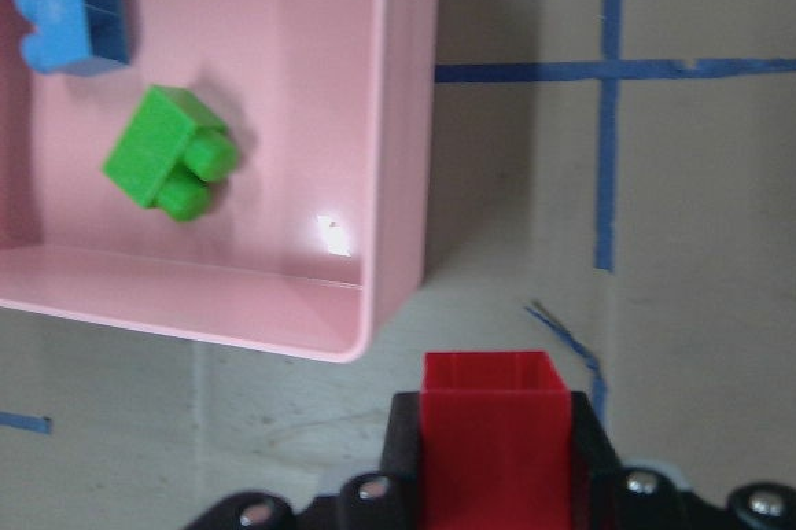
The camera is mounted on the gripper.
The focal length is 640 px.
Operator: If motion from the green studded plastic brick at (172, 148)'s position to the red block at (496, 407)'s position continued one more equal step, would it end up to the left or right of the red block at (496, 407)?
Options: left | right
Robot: right
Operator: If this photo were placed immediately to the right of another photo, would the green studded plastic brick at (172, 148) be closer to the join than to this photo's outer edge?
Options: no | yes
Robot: yes
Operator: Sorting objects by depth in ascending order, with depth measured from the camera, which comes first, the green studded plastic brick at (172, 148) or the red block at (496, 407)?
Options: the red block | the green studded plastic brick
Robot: the red block
